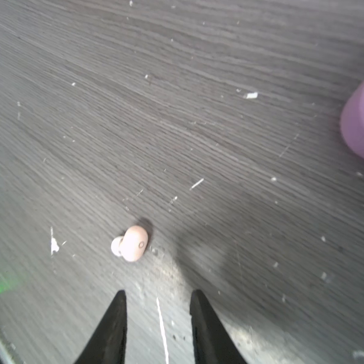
Question: Suppose you drive the end effector forward by 6 centimeters. Would you still come up short of the pale peach earbud at column 133, row 242?
A) Yes
B) No
Answer: B) No

Question: Please say if the pale peach earbud at column 133, row 242 is on the left or right of the tool.
A) right
B) left
Answer: B) left

